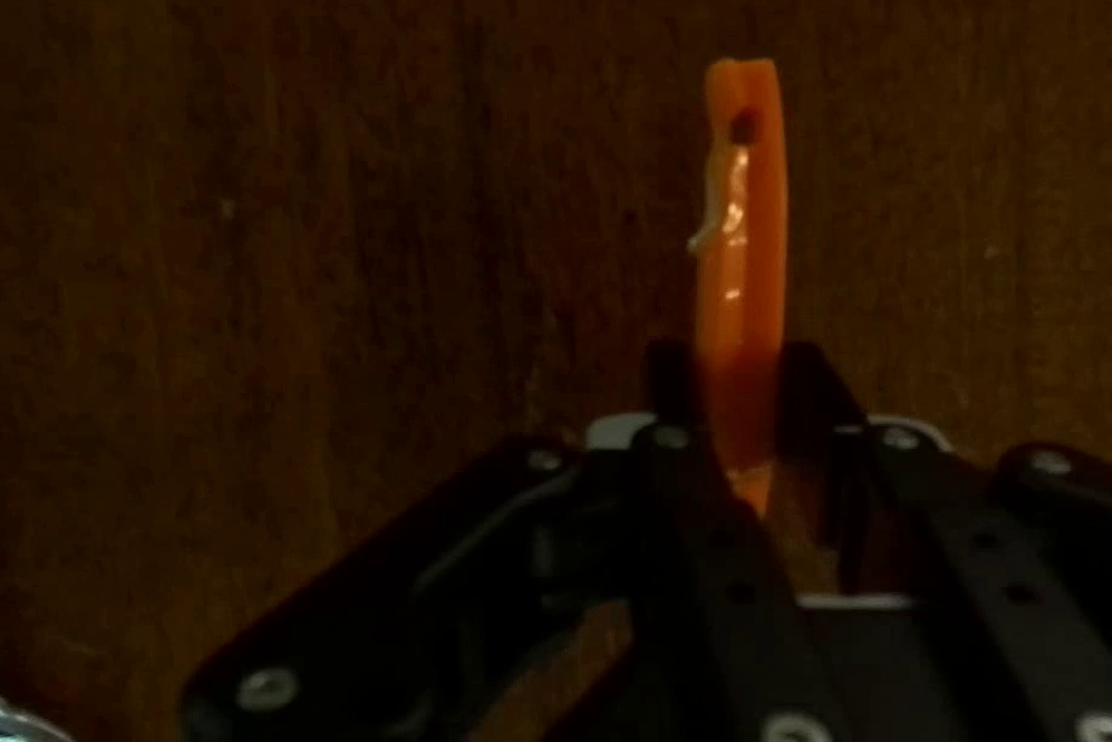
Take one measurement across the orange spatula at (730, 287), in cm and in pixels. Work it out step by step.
Physical size ≈ 1.6 cm
Endpoints: (696, 286), (787, 289)
Apparent size = √((787 - 696)² + (289 - 286)²) = 91 px
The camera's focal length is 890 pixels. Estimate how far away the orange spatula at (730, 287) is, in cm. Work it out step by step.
Depth = focal length × physical size / apparent size = 890 × 1.6 / 91 = 15.6 cm
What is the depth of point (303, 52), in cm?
17.6
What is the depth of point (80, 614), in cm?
17.9
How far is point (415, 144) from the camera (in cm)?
17.9
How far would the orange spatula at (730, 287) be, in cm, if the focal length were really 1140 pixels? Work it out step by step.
Depth = focal length × physical size / apparent size = 1140 × 1.6 / 91 = 20.0 cm
